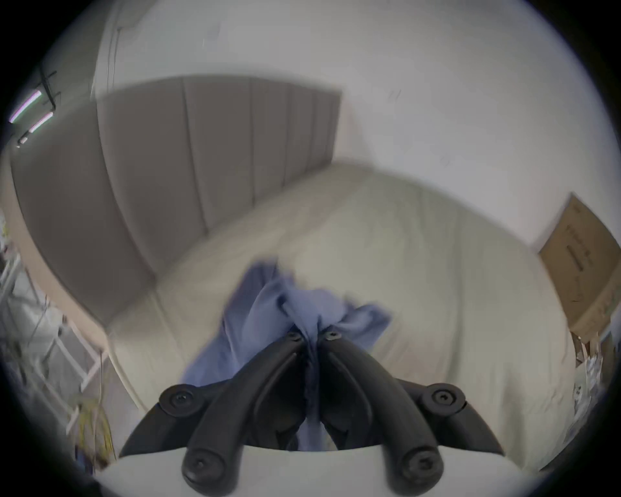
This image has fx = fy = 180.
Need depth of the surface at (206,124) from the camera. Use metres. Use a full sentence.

Relative to the camera, the surface at (206,124) sits at a depth of 0.259 metres.

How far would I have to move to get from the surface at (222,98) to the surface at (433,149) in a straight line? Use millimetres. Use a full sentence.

The segment joining the surface at (222,98) and the surface at (433,149) has a length of 926 millimetres.

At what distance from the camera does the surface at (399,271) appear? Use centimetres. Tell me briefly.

The surface at (399,271) is at a depth of 36.2 centimetres.

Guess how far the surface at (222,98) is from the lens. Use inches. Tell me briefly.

The depth of the surface at (222,98) is 10.0 inches.

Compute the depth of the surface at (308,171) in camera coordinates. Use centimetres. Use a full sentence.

The surface at (308,171) appears at a camera distance of 69.7 centimetres.

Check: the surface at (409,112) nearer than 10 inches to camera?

no

